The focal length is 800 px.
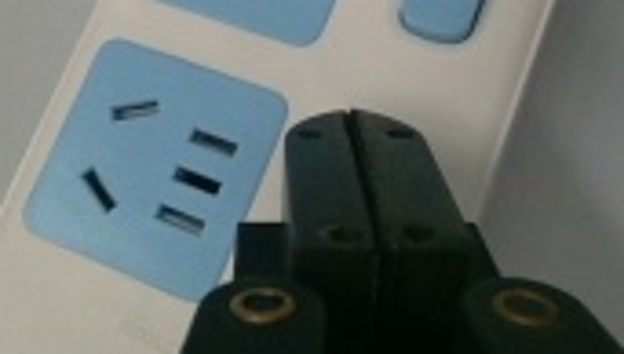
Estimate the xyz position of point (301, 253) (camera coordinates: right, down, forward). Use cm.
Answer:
(-0.1, 0.7, 7.3)

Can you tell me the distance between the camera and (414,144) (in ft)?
0.294

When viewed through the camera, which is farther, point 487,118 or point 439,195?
point 487,118

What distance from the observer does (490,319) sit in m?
0.068

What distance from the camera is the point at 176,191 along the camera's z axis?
0.396ft

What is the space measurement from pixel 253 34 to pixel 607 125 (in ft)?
0.214

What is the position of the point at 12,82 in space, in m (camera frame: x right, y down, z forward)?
(-0.063, -0.020, 0.163)

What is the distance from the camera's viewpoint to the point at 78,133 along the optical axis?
0.409ft

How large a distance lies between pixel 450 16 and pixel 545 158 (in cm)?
3.8

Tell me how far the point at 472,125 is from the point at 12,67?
0.327 feet

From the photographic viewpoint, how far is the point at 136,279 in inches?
4.69

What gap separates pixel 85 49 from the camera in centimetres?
12.8

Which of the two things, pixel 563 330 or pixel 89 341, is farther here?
pixel 89 341

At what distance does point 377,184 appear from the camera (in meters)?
0.082

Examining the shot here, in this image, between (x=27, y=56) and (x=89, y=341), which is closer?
(x=89, y=341)

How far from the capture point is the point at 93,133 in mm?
124

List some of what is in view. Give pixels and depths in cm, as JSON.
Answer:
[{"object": "power strip", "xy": [158, 173], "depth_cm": 12.2}]

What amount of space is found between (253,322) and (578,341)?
0.026 metres
